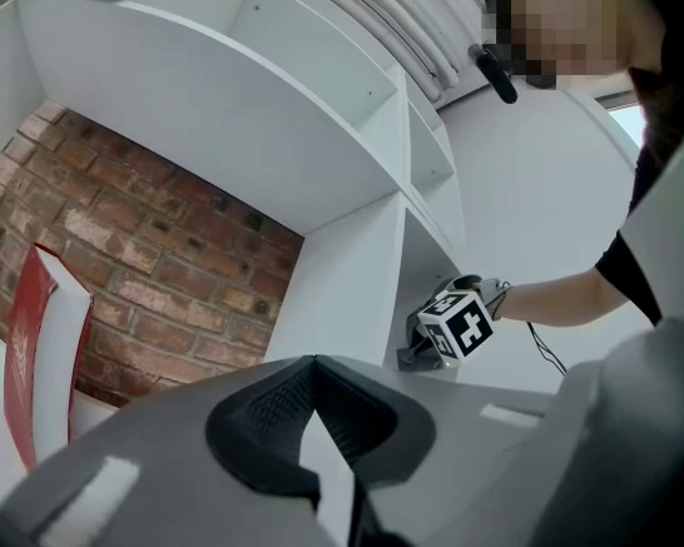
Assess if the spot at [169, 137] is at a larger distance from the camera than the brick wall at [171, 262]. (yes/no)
no
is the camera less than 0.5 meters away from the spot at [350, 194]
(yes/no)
yes
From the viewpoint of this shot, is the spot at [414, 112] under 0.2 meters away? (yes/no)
no
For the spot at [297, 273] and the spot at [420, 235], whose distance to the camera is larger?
the spot at [297, 273]
